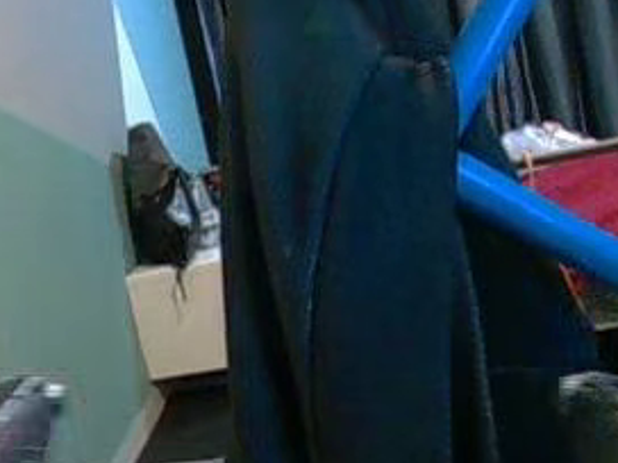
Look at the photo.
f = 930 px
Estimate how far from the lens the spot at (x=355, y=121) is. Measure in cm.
13.0 centimeters or so.
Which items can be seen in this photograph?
Visible items include a large dark fabric item, blue bars, a black bag, a pale box-like piece of furniture, a red cloth-like surface and dark curtains.
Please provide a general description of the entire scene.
A large piece of dark fabric, possibly a garment, hangs in the centre of the view and hides much of the room. To the left, a black bag rests on a pale box-like piece of furniture beside a wall painted green and grey. To the right, bright blue bars cross in front of a red surface and dark curtains.
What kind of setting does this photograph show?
The photograph shows a cluttered indoor room with painted walls and curtains.
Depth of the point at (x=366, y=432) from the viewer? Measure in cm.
11.9 centimeters.
